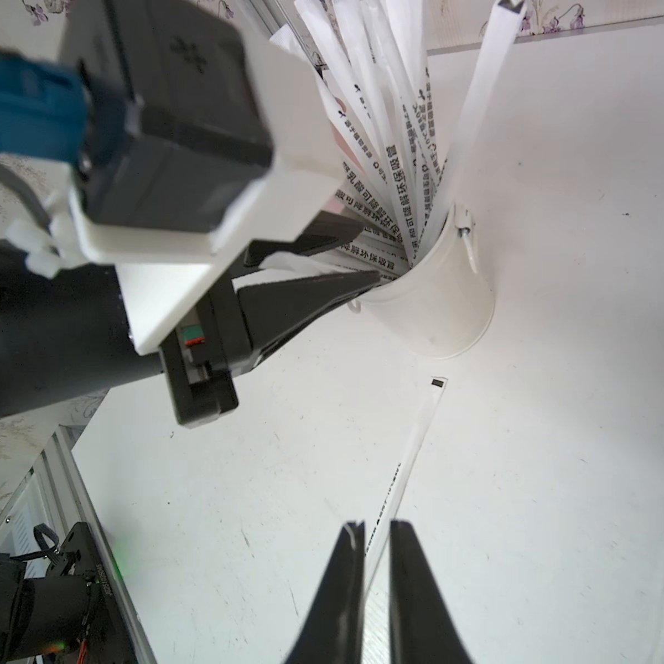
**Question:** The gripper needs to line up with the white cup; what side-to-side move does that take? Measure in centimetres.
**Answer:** right: 4.5

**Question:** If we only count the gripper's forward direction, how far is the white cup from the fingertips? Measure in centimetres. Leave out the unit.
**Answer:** 17.1

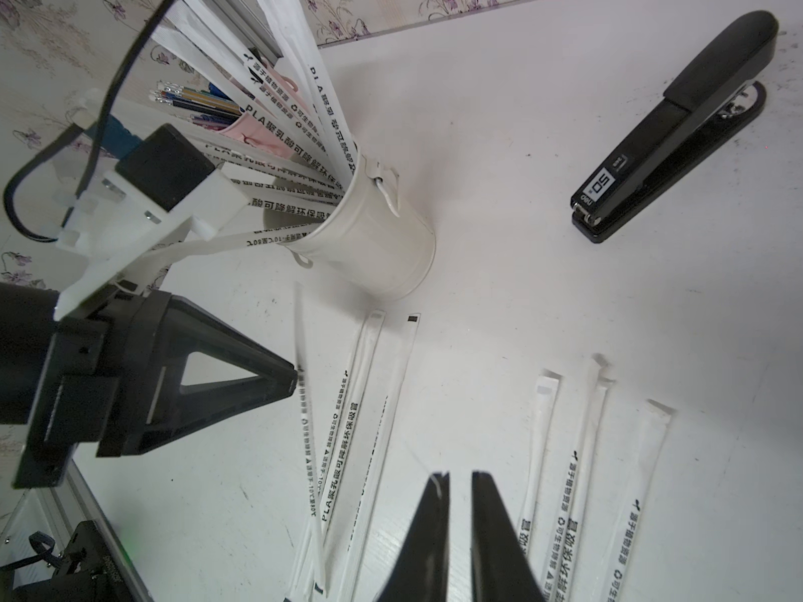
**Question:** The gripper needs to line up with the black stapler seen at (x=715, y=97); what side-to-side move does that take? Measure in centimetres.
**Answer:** right: 16.0

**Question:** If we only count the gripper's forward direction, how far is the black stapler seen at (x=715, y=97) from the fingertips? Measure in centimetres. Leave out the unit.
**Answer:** 17.7

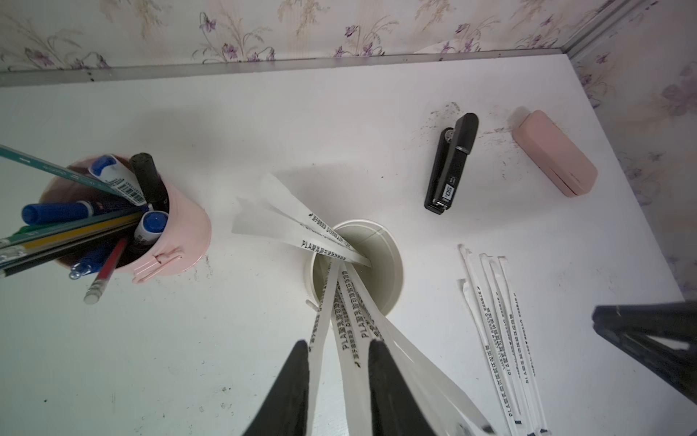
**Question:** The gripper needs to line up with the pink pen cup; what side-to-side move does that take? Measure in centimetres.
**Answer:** left: 16.2

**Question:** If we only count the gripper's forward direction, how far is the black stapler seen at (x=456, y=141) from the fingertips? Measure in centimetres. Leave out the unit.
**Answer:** 31.9

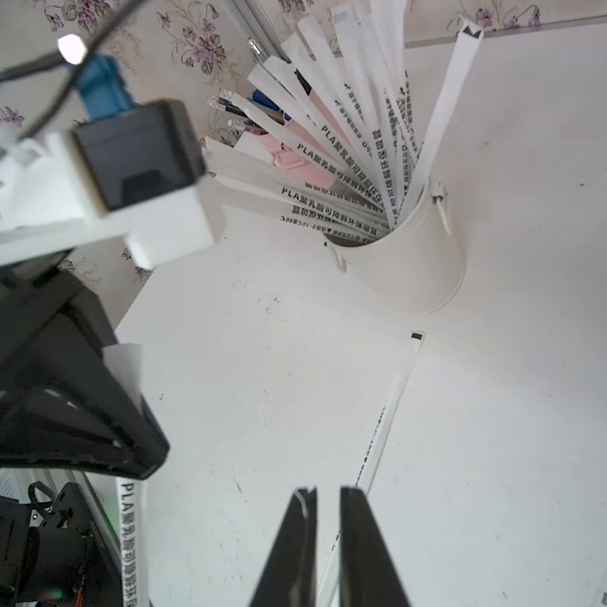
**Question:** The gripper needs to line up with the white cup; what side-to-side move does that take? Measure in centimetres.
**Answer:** right: 7.1

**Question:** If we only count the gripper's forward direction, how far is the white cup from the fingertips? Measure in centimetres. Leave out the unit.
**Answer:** 22.5

